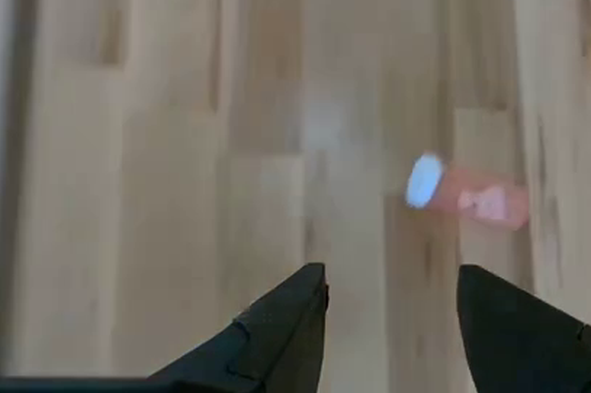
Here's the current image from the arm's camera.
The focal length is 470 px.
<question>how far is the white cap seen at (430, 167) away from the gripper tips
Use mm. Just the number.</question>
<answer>139</answer>
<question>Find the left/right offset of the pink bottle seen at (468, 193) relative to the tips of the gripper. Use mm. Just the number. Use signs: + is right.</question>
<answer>51</answer>
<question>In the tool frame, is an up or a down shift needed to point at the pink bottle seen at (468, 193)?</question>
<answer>down</answer>
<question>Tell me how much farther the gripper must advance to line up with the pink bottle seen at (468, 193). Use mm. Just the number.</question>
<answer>155</answer>
